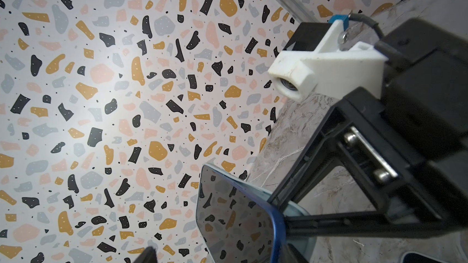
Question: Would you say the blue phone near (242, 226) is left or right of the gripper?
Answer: right

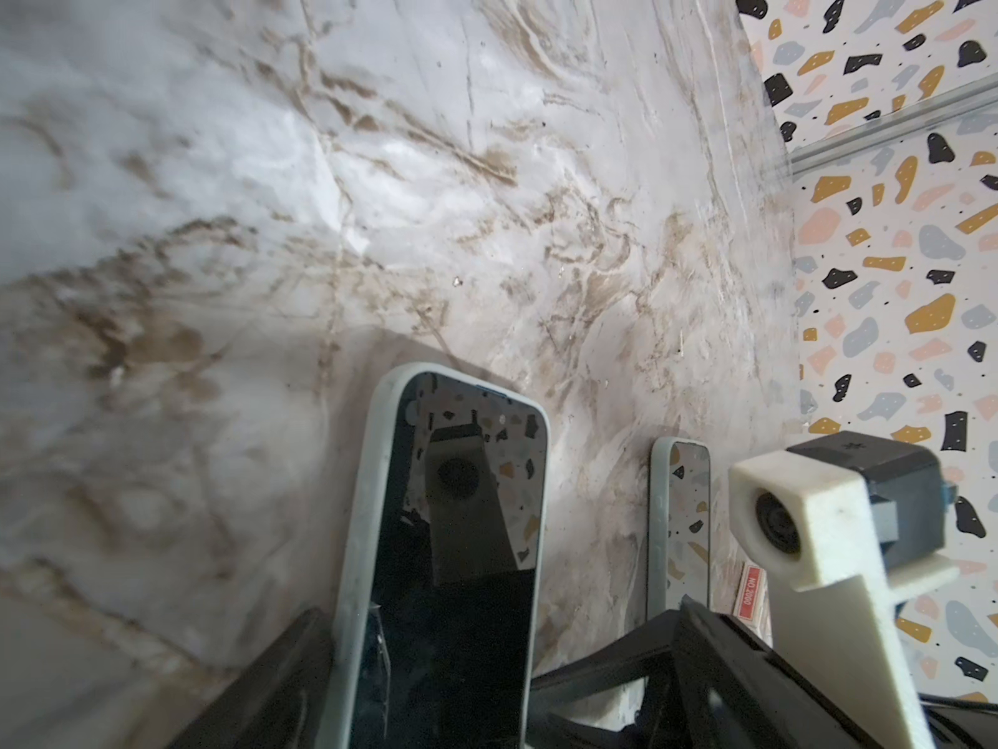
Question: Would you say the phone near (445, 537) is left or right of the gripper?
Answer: left

